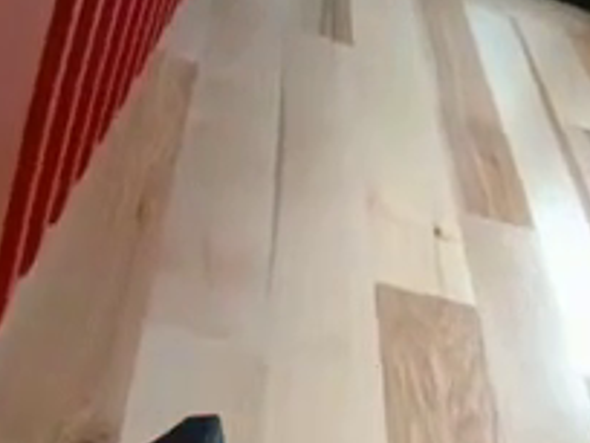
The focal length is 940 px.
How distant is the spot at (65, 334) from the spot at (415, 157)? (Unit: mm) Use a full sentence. The spot at (65, 334) lies at a distance from the spot at (415, 157) of about 235 mm.
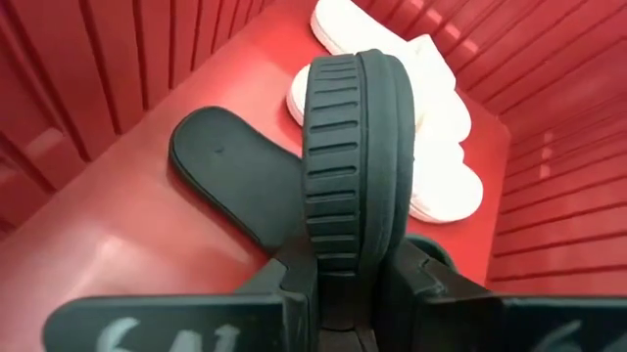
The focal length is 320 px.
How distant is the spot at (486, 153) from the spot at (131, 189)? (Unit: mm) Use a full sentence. The spot at (486, 153) lies at a distance from the spot at (131, 189) of about 445 mm.
